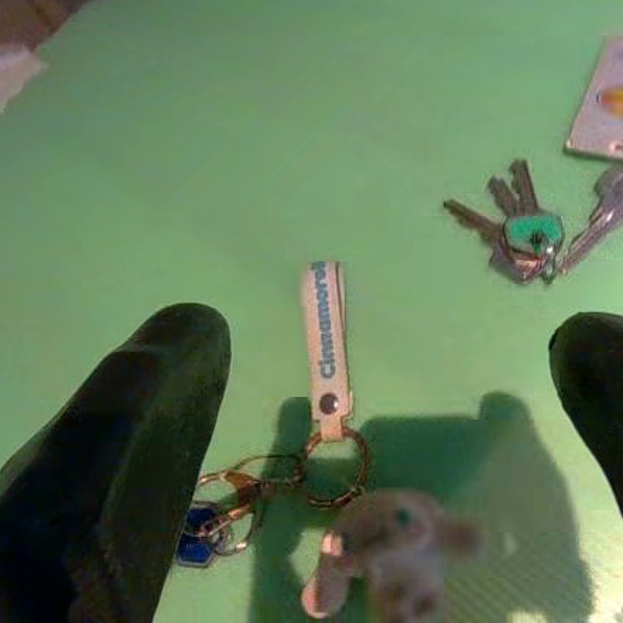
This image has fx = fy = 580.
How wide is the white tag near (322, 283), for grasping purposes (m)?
0.015 metres
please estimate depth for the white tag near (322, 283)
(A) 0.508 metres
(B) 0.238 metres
(B)
